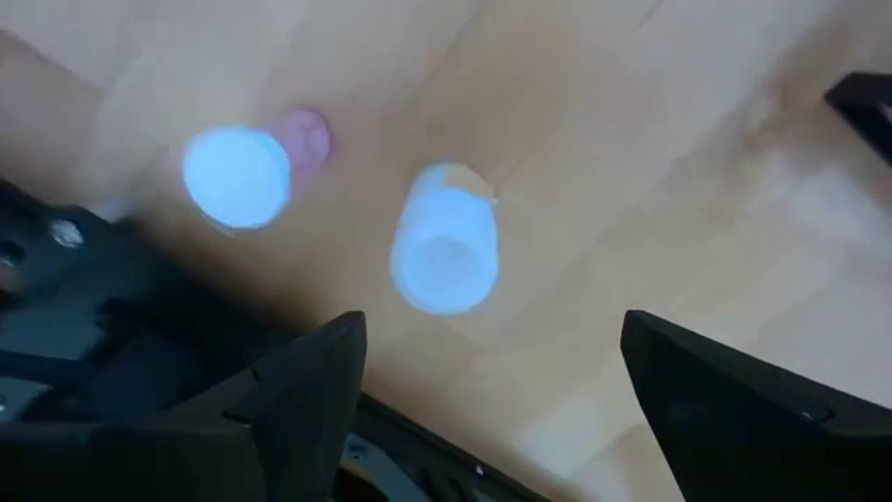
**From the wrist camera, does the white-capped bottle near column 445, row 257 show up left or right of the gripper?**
Left.

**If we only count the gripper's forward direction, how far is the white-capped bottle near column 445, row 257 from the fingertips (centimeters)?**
~2.4 cm.

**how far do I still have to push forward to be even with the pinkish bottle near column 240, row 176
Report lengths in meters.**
~0.024 m.

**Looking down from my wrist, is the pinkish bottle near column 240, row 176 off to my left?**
Yes.

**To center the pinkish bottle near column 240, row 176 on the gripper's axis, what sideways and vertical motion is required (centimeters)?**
Left: 6.6 cm and up: 3.4 cm.

